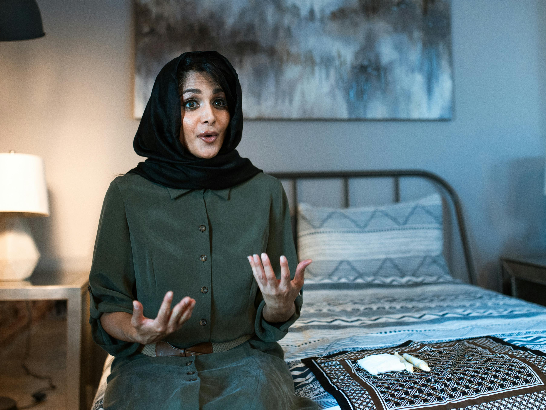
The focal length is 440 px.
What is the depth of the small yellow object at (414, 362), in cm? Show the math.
Opposite edges: (402, 355), (430, 368)
Physical size ≈ 7.8 cm
Apparent size = sqrt((430 - 402)^2 + (368 - 355)^2) = 31 px
Depth = focal length * physical size / apparent size = 440 * 7.8 / 31 = 110.7 cm
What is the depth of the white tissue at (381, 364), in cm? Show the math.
Opposite edges: (359, 365), (399, 359)
Physical size ≈ 10.2 cm
Apparent size = sqrt((399 - 359)^2 + (365 - 359)^2) = 40 px
Depth = focal length * physical size / apparent size = 440 * 10.2 / 40 = 112.2 cm
